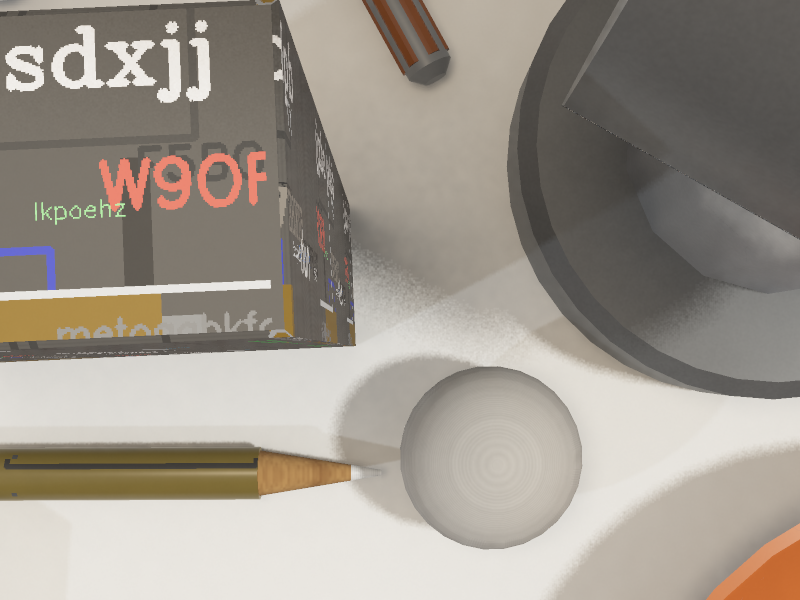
Operator: Point (297, 483) is how far from the camera? A rough figure will do.
Robot: 12 in
Operator: is point (306, 94) behind the ball at (491, 457) depth-wise
Robot: No
Operator: What is the true 3D distance from point (14, 26) to the ball at (491, 457)? A rough figure will do.
Robot: 6 in
Operator: how about point (657, 315), is it farther than 30 in from the camera
Robot: No
Operator: Which sits further from the lens, point (81, 470) or point (113, 113)?
Robot: Point (81, 470)
